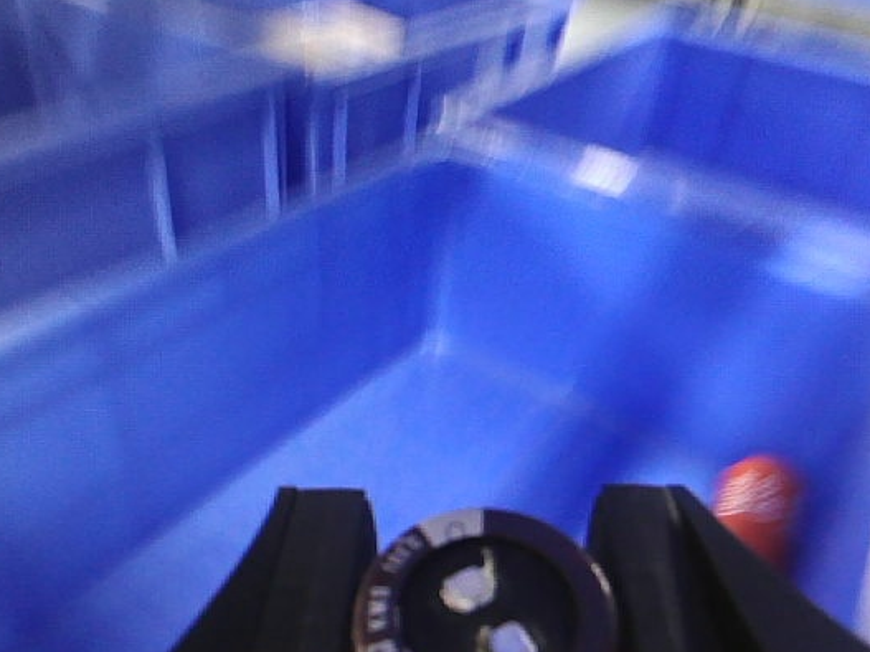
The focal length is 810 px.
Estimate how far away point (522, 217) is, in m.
0.499
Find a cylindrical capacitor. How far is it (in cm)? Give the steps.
Pixel: (486, 619)
Edges: (354, 628), (616, 628)
Apparent span = 616 − 354 = 262 px
True span ≈ 2.7 cm
Distance from the camera = focal length × true span / apparent span = 810 × 2.7 / 262 = 8.3 cm
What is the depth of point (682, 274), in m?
0.463
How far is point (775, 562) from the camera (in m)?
0.410
